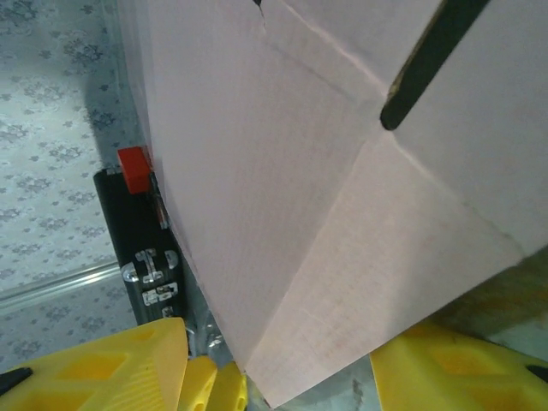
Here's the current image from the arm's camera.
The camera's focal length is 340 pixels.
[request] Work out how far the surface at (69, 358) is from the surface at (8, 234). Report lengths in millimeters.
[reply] About 751 mm.
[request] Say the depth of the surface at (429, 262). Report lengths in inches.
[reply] It's 2.6 in away.
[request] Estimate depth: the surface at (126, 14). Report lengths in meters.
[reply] About 0.291 m.
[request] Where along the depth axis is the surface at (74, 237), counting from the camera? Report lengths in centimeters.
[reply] Depth: 74.0 cm.
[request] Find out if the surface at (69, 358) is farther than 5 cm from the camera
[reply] yes
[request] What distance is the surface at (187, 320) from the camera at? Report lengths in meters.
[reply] Around 0.459 m.
